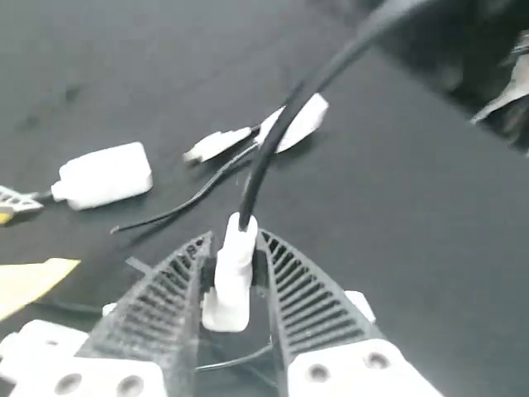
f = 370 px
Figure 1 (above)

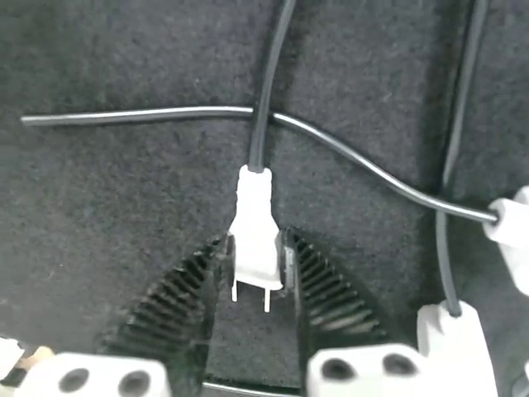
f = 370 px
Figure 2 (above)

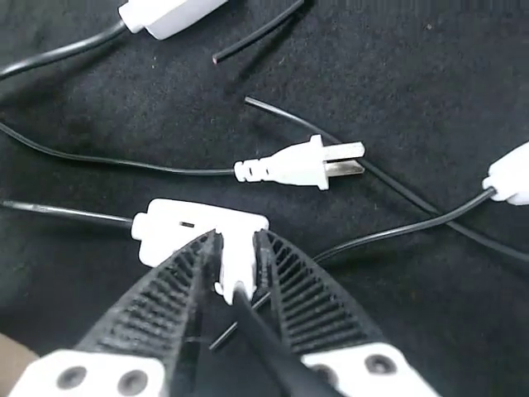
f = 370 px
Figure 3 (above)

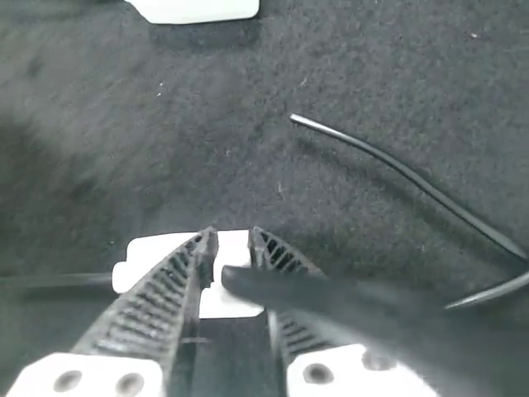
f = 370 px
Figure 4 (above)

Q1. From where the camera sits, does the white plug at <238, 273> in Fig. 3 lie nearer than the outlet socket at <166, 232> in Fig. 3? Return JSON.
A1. {"answer": true}

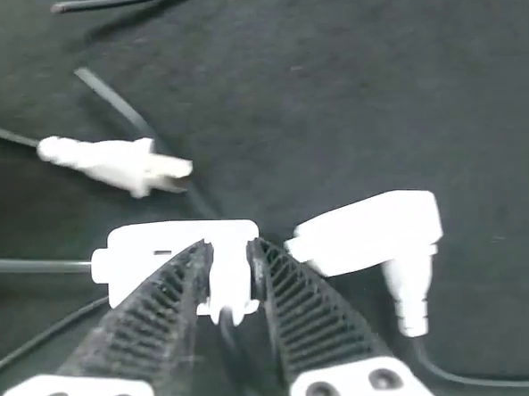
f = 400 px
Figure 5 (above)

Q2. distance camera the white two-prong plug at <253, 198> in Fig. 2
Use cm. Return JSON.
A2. {"answer_cm": 12.0}

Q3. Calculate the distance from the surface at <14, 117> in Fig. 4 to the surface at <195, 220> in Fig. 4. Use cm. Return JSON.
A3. {"answer_cm": 10.2}

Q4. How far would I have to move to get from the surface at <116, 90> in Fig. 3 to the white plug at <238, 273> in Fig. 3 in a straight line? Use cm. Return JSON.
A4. {"answer_cm": 11.5}

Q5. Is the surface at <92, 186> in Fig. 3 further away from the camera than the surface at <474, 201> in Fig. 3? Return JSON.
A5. {"answer": true}

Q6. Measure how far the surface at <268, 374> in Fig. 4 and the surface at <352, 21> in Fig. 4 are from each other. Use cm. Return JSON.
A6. {"answer_cm": 14.0}

